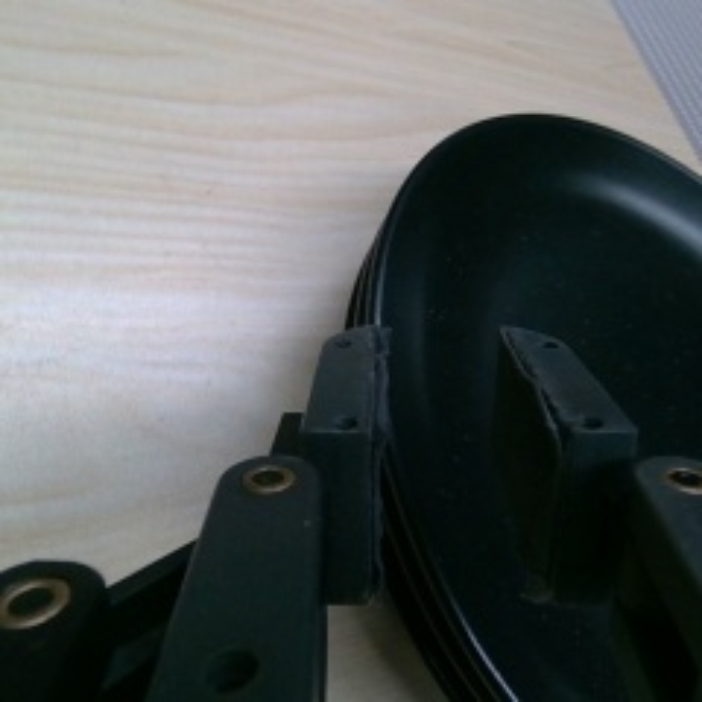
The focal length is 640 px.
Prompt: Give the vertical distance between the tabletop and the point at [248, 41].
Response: 0.0 cm

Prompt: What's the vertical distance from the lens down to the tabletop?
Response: 15.6 cm

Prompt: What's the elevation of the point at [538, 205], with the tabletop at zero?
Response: 3.3 cm

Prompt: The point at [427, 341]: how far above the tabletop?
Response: 2.6 cm

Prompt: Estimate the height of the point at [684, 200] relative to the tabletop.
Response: 4.7 cm

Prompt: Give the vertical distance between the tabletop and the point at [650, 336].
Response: 2.6 cm

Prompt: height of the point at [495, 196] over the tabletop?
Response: 3.5 cm

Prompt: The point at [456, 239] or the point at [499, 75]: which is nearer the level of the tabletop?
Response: The point at [499, 75]

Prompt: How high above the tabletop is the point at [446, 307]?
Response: 2.6 cm

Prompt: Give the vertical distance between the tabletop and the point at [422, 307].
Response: 2.8 cm

